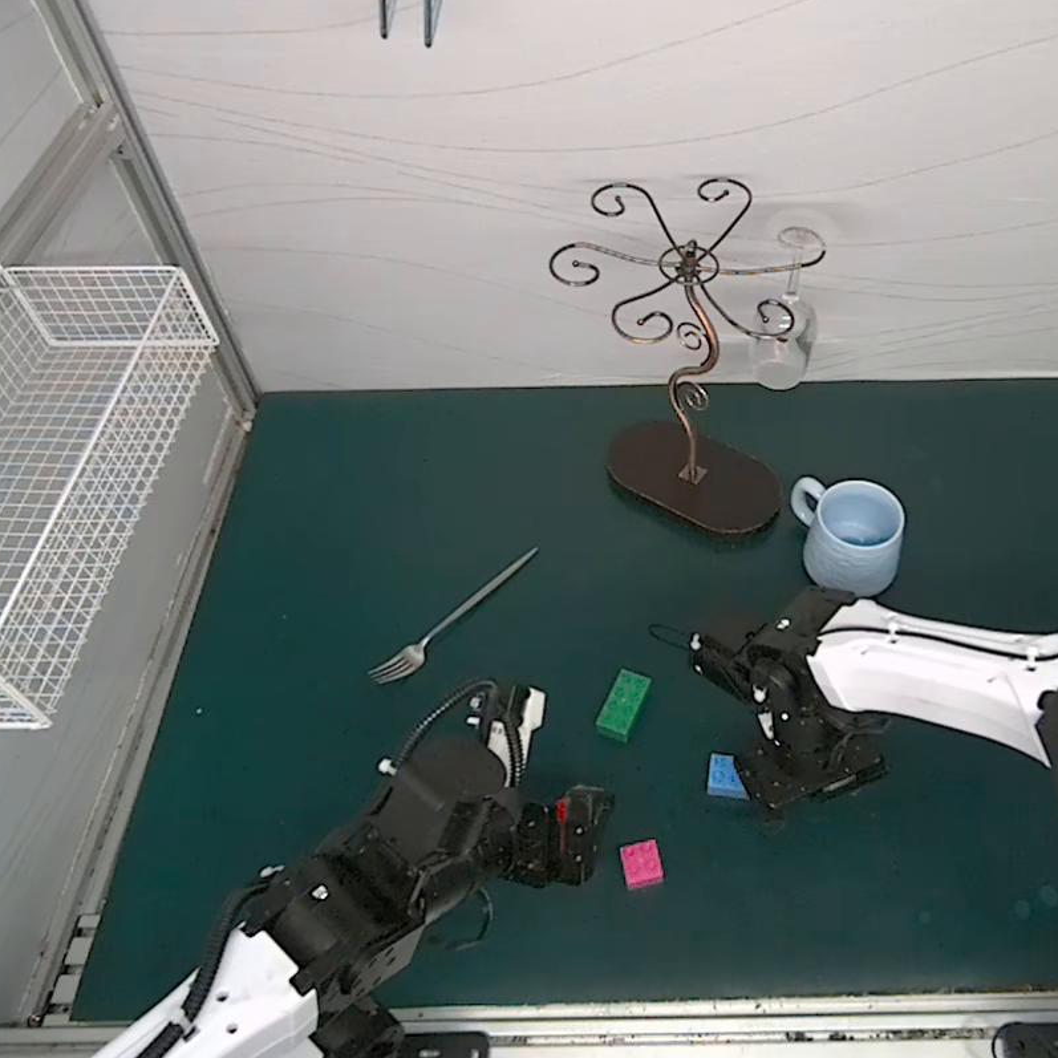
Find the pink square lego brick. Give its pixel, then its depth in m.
(641, 862), 0.849 m
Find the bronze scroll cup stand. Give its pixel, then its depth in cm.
(677, 477), 113.1 cm
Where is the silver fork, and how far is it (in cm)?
(404, 667), 97.5 cm
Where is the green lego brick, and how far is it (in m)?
(620, 716), 0.943 m
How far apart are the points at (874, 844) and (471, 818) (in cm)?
42.2
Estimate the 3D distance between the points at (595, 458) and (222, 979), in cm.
70.7
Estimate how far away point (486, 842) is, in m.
0.69
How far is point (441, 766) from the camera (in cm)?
62.2
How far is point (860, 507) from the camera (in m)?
1.07
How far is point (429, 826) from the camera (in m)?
0.60
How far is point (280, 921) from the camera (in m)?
0.57
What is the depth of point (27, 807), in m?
0.84
